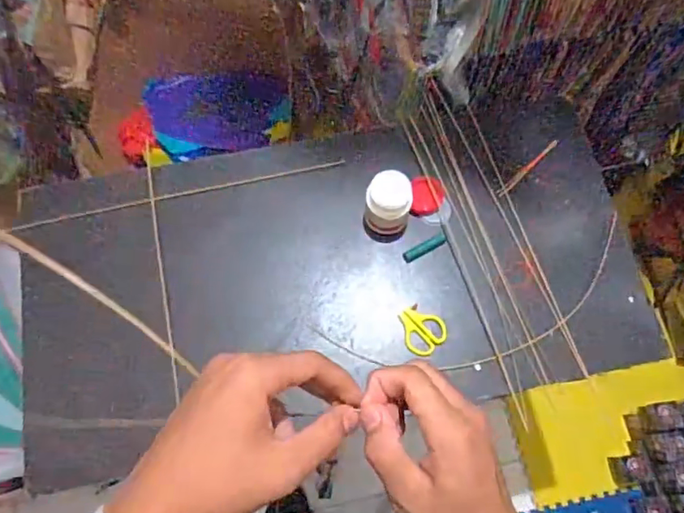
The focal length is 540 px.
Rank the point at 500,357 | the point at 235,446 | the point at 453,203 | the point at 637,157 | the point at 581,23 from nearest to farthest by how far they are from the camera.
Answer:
the point at 235,446, the point at 500,357, the point at 453,203, the point at 581,23, the point at 637,157

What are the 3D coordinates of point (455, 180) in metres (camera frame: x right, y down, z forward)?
(0.160, -0.106, 0.752)

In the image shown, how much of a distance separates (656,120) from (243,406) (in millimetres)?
1141

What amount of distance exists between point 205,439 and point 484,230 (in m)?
0.532

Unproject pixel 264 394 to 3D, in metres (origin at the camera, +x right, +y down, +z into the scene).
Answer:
(-0.043, 0.076, 0.298)

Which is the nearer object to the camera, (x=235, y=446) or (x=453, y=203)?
(x=235, y=446)

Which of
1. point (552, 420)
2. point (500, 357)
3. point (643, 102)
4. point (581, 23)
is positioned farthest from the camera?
point (552, 420)

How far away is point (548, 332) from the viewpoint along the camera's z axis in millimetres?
673

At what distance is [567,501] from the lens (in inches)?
50.83

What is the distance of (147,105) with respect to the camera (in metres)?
1.336

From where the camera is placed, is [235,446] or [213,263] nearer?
[235,446]

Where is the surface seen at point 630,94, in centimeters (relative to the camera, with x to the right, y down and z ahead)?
(57.4, -32.2, 106.5)

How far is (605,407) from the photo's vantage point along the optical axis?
132.7cm

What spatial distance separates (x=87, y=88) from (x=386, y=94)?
717 millimetres

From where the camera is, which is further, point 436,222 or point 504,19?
point 504,19

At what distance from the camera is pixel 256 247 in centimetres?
72.7

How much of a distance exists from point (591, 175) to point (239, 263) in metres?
0.509

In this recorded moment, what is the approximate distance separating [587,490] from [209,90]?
137.4cm

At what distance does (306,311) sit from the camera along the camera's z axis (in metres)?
0.693

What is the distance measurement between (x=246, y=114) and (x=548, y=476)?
1.213 meters

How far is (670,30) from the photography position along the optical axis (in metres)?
0.909

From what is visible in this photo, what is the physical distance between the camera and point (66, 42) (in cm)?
124.6

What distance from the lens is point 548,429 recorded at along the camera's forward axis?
4.489ft
